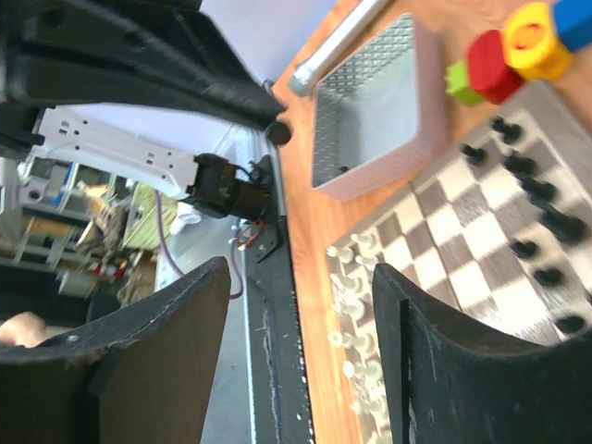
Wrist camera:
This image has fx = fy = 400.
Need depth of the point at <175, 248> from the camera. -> Around 104.1 centimetres
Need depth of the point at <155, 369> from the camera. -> Around 8.1 centimetres
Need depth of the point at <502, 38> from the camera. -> Around 34.3 centimetres
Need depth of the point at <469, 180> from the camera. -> Around 34.1 centimetres
